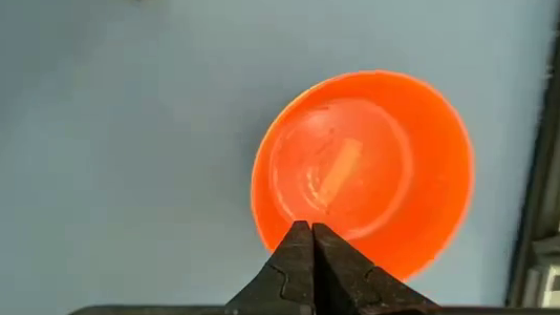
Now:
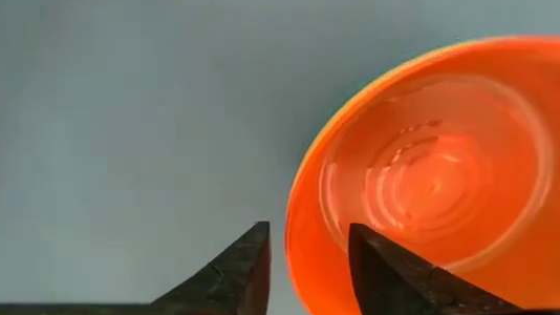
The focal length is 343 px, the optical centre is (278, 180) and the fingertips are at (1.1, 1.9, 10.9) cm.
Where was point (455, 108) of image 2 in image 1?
[350, 122]
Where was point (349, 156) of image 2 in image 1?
[286, 155]
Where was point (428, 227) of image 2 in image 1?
[341, 206]
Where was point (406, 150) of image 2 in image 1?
[325, 152]
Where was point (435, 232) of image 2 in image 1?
[342, 210]
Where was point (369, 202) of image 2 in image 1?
[302, 187]
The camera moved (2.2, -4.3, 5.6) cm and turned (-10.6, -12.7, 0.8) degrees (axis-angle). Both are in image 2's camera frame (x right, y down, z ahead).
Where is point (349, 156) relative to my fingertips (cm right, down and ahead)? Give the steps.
Match in image 1: (286, 155)
Lens distortion: small
Without the rotation = (286, 155) rotated by (10.6, 12.7, -0.8) degrees = (365, 87)
Disparity in y = 87 − 156 = -69 px
Pixels from centre = 87 − 180 = -93 px
Depth = (focal length × move down − pixels from centre × move ahead) / disparity = (343 × (-4.3) − (-93) × 5.6) / (-69) = (-1474.9 − (-520.8)) / (-69) = -954.1 / (-69) = 13.8 cm
Right of the camera = (x − centre x) × depth / focal length = (349 − 278) × 13.8 / 343 = 2.9 cm
Down from the camera = (y − centre y) × depth / focal length = (156 − 180) × 13.8 / 343 = -1.0 cm
From the fingertips = (right, down, depth) − fingertips = (2.9, -1.0, 13.8) − (1.1, 1.9, 10.9) = (1.8, -2.9, 2.9) cm
If I closed now, would that point be between the fingertips? no
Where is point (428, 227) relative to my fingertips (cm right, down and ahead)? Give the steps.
Match in image 1: (341, 206)
Lens distortion: small
Without the rotation = (341, 206) rotated by (10.6, 12.7, -0.8) degrees = (425, 140)
Disparity in y = 140 − 227 = -87 px
Pixels from centre = 140 − 180 = -40 px
Depth = (focal length × move down − pixels from centre × move ahead) / disparity = (343 × (-4.3) − (-40) × 5.6) / (-87) = (-1474.9 − (-224)) / (-87) = -1250.9 / (-87) = 14.4 cm
Right of the camera = (x − centre x) × depth / focal length = (428 − 278) × 14.4 / 343 = 6.3 cm
Down from the camera = (y − centre y) × depth / focal length = (227 − 180) × 14.4 / 343 = 2.0 cm
From the fingertips = (right, down, depth) − fingertips = (6.3, 2.0, 14.4) − (1.1, 1.9, 10.9) = (5.2, 0.1, 3.5) cm
If I closed now, would that point be between the fingertips? no
